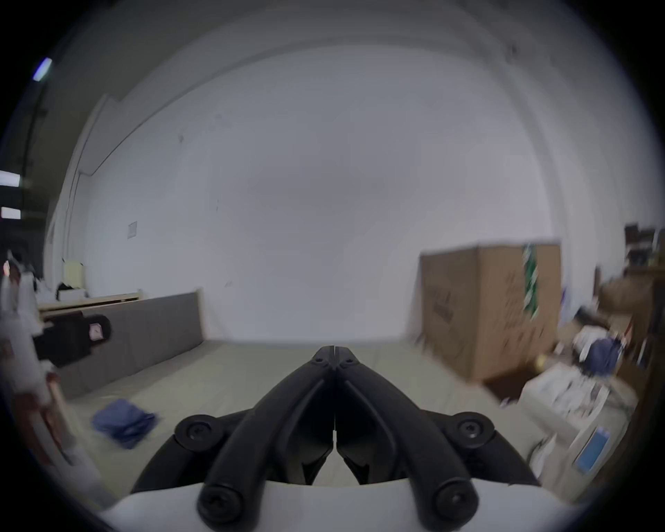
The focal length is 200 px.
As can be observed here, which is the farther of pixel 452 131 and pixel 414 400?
pixel 452 131

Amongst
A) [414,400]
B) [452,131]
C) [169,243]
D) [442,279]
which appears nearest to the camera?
[414,400]

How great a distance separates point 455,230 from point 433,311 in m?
0.549

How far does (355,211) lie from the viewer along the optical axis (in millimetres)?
1151

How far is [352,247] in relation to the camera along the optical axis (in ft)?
3.792

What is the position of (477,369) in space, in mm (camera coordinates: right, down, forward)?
(513, 365, 511)

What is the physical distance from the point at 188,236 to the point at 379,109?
5.671 feet

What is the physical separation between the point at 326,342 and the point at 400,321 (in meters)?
0.473

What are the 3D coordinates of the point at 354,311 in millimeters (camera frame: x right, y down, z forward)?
(136, 268, 1156)

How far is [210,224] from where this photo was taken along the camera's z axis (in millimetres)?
1250

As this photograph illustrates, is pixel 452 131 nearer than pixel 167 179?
Yes

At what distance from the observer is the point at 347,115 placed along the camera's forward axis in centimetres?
114.2

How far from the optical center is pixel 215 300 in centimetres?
124.4

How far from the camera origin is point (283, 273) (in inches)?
47.16

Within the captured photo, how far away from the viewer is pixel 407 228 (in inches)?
44.08

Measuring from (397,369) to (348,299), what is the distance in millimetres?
511

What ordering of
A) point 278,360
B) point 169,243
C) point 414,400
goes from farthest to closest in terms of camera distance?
point 169,243, point 278,360, point 414,400

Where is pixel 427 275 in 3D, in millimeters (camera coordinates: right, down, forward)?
(533, 53, 1015)

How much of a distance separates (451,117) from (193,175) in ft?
6.978

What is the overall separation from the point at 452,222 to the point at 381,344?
2.858ft

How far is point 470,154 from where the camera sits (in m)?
1.047

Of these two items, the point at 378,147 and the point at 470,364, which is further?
the point at 378,147

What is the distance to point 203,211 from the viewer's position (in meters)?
1.256
